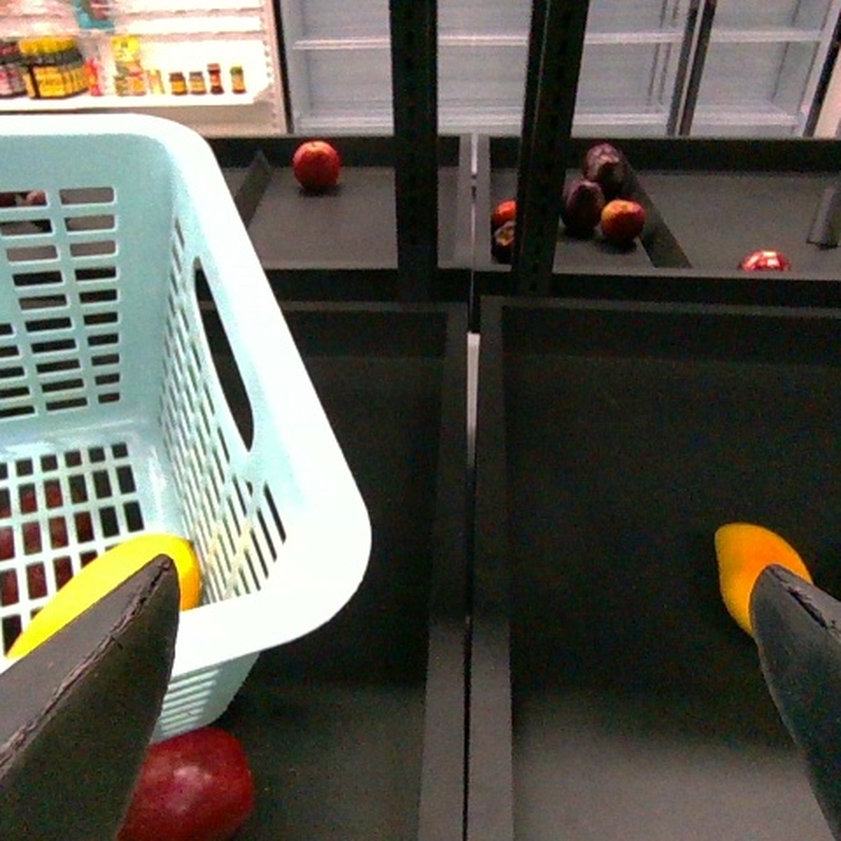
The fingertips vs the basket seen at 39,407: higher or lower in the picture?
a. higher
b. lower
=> b.
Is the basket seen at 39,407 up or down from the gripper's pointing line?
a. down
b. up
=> a.
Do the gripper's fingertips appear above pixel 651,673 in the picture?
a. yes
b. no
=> a.
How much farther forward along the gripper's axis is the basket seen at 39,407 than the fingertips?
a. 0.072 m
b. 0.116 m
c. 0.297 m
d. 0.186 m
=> c.
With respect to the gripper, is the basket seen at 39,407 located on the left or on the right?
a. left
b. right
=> a.
